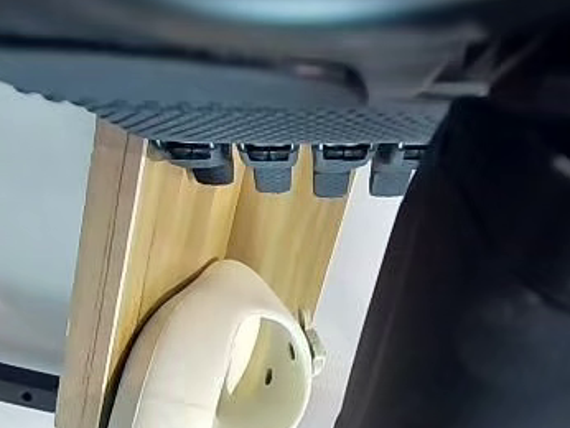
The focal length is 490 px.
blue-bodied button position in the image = Blue-bodied button not visible
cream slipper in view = True
